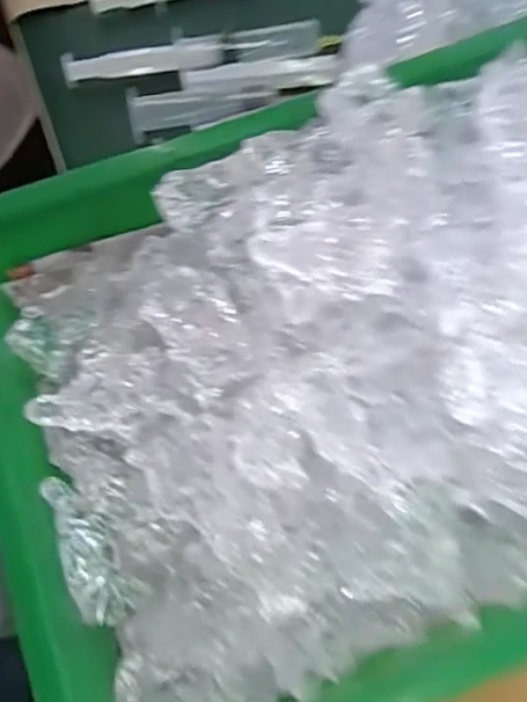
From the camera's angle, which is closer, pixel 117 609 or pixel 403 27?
pixel 117 609

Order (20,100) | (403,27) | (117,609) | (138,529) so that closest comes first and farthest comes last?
1. (117,609)
2. (138,529)
3. (403,27)
4. (20,100)

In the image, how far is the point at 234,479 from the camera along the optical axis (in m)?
0.31

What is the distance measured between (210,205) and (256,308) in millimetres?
56

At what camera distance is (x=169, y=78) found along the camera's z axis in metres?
0.45

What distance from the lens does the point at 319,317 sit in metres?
0.32

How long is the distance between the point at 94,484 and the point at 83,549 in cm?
3.5

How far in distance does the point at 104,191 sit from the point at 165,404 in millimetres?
111

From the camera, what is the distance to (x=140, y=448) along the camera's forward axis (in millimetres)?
308

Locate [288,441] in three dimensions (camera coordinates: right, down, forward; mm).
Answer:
(11, 40, 304)

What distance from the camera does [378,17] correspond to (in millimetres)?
444

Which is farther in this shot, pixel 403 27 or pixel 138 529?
pixel 403 27

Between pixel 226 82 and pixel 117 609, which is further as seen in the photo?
pixel 226 82

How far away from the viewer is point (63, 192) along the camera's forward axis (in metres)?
0.33

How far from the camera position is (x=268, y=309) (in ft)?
1.04

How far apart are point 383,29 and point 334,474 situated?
310 mm

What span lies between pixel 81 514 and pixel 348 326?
14.5 centimetres

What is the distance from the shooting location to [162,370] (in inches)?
12.16

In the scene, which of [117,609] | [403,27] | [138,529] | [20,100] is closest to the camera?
[117,609]

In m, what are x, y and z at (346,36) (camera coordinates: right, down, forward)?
(0.058, -0.217, 0.459)

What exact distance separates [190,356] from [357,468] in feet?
0.29

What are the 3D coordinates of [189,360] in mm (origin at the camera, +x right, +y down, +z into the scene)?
(-33, 4, 309)

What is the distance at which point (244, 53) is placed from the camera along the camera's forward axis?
1.510 ft
